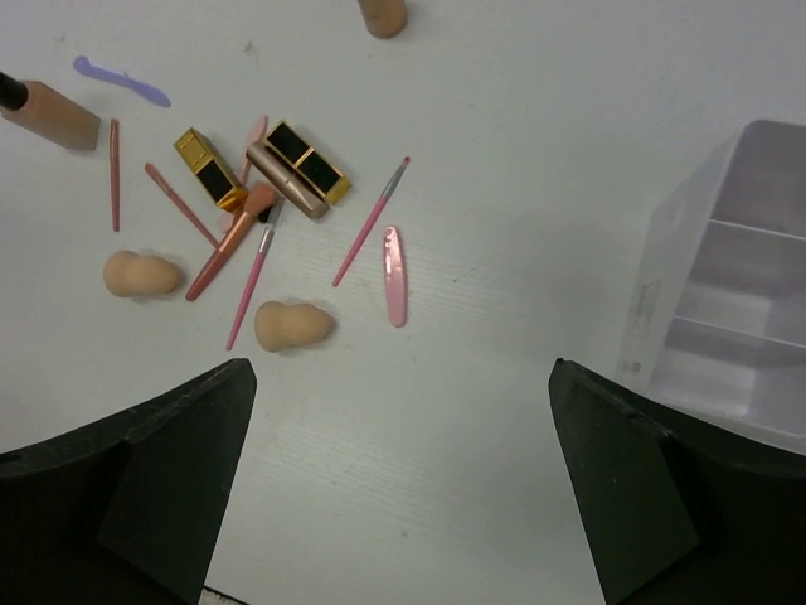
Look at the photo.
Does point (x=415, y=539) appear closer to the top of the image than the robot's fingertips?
No.
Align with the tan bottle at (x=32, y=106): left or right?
Horizontally, the tan bottle at (x=32, y=106) is offset from the gripper to the left.
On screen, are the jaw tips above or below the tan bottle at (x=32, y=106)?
In the picture, the jaw tips are below the tan bottle at (x=32, y=106).
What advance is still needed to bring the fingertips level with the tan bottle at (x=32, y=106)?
The remaining forward travel before the fingers are even with the tan bottle at (x=32, y=106) is 28.0 cm.
